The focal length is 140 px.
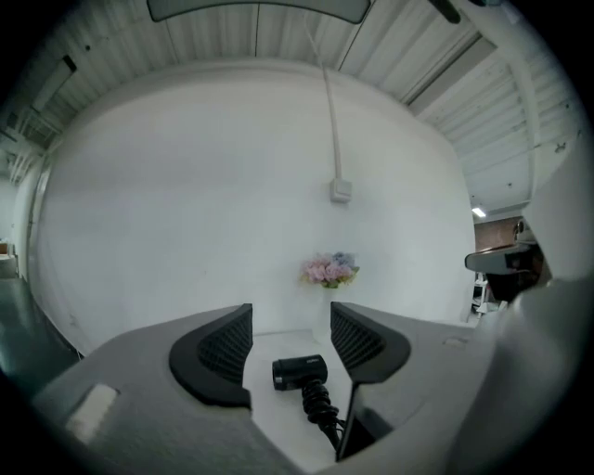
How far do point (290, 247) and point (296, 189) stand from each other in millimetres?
239

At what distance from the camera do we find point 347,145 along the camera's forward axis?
0.64 meters

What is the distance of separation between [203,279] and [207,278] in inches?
0.63

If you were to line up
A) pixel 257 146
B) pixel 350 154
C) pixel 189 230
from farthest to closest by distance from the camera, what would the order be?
pixel 350 154 → pixel 257 146 → pixel 189 230

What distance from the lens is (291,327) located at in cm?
49.5

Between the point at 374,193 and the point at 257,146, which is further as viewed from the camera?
the point at 374,193

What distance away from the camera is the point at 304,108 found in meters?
0.62

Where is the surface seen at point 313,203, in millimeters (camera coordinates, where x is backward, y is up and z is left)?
(-570, 135, -69)

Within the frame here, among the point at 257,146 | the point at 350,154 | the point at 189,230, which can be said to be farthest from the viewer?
the point at 350,154

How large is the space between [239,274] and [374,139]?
102.6 cm

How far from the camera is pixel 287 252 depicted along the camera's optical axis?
1.733 feet

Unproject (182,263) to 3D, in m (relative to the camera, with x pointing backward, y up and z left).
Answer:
(-0.448, -0.108, 0.442)

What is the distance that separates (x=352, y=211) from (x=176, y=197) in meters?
0.76

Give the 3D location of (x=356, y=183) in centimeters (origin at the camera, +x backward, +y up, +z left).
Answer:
(-62.4, 25.7, -29.1)

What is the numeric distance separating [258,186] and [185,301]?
1.795 ft

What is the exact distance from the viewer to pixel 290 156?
0.57 m

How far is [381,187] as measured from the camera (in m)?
0.66

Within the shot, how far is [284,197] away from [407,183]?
77.9 centimetres

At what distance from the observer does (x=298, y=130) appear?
597 millimetres

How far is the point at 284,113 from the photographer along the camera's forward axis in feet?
1.95

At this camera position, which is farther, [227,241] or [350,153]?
[350,153]

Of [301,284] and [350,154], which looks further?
[350,154]

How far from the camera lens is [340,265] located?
1.346 feet
